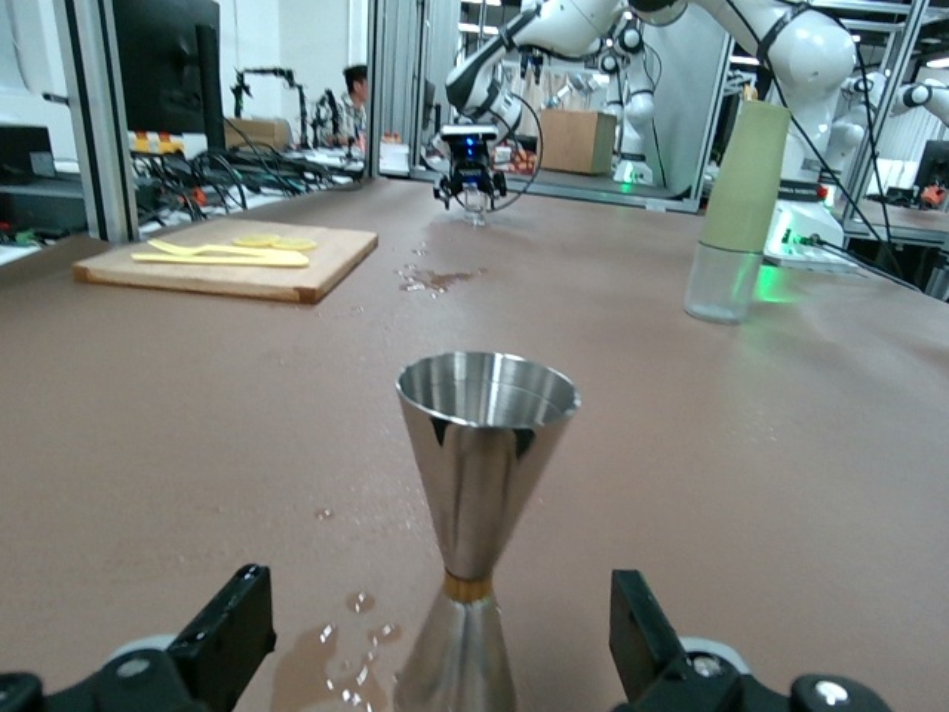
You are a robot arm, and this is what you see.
Lining my fingers up with the steel jigger at (481, 490) takes a sideways move of one centimetre right.
In tool coordinates, the vertical delta from the gripper's pointing axis to the steel jigger at (481, 490) is three centimetres up.
